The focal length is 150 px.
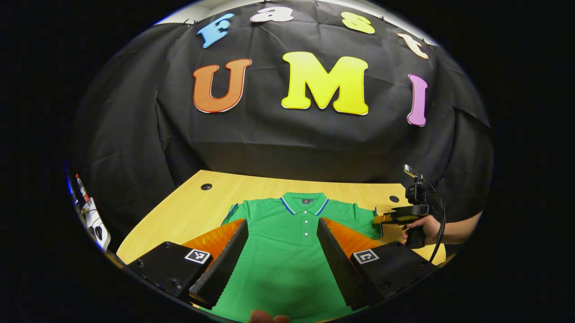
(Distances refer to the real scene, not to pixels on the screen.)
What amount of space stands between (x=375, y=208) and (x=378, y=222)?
114 millimetres

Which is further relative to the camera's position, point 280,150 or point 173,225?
point 280,150

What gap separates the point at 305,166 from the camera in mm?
594

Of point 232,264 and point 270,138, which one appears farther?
point 270,138

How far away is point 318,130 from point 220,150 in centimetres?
43.5

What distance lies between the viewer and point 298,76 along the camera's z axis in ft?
1.45

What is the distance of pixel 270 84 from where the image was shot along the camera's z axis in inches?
18.54

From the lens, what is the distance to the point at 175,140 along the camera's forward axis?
589 millimetres

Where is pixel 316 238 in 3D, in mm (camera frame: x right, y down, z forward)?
(81, 224, 327)

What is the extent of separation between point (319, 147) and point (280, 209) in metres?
0.30

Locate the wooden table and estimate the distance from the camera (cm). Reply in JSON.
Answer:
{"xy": [188, 211], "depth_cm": 38.8}

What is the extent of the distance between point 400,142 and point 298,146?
46.7 cm

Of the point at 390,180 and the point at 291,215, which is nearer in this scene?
the point at 291,215

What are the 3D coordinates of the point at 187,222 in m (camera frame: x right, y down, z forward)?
(-0.312, 0.209, 0.338)

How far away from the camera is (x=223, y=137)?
1.886 ft

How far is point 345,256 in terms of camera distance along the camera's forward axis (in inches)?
2.89

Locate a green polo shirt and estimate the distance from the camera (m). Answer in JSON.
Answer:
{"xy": [283, 251], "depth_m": 0.288}

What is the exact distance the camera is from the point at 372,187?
0.56 metres

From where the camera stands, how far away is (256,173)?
0.64 m
